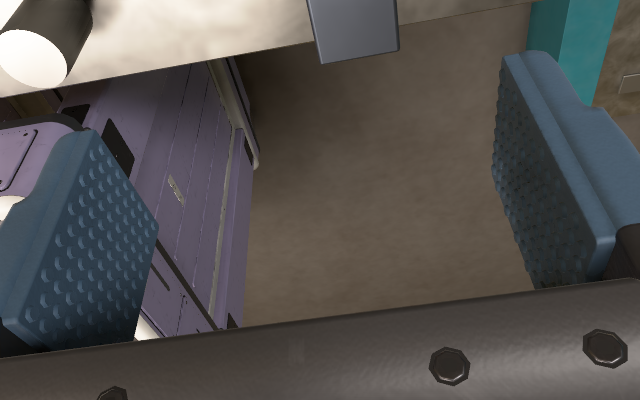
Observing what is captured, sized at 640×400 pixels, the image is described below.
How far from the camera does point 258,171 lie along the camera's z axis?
1.774 meters

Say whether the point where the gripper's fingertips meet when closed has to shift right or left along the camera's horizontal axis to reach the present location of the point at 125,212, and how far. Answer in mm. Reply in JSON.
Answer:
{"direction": "left", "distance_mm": 46}

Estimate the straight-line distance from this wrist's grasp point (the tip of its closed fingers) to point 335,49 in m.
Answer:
0.255

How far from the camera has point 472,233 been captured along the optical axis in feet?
6.811

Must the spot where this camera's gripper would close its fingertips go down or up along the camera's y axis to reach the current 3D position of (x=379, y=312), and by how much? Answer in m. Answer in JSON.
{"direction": "down", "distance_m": 0.027}

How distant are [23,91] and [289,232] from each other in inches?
61.24

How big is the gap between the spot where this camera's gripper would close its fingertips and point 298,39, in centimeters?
36.5

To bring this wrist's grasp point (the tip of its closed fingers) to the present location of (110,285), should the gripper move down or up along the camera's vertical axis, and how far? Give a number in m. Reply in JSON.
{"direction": "down", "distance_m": 0.032}

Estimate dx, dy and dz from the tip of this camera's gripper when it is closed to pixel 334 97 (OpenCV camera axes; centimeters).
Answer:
(4.8, -30.0, 142.3)

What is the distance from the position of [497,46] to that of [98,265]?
1.509m

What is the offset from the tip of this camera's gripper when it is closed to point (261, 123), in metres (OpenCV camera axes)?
(-0.182, -0.230, 1.487)

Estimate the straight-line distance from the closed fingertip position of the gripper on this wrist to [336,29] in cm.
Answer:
24.8

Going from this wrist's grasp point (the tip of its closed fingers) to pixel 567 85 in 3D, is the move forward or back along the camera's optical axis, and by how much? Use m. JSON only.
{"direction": "back", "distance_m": 0.030}

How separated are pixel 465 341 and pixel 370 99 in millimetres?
1543

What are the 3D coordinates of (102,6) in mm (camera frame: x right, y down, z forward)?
(-187, -167, 440)

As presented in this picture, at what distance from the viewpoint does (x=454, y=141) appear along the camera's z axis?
1.704 meters

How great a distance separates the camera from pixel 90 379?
0.069 meters

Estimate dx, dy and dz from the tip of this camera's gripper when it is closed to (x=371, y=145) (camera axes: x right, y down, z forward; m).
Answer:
(0.175, -0.170, 1.573)

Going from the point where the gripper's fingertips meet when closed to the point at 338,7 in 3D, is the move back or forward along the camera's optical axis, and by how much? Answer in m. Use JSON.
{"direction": "forward", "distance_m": 0.212}

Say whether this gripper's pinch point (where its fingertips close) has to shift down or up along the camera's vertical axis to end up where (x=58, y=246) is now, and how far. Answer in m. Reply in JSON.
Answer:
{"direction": "down", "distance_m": 0.021}
